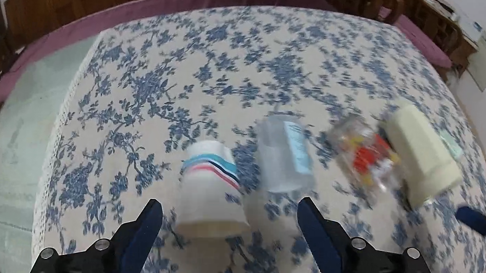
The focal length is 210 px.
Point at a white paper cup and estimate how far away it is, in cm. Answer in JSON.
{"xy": [210, 210], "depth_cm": 16.7}
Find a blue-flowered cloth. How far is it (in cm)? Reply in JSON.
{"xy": [158, 85], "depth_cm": 32.9}
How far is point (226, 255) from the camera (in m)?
0.202
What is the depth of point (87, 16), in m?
0.846
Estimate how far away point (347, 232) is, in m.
0.208
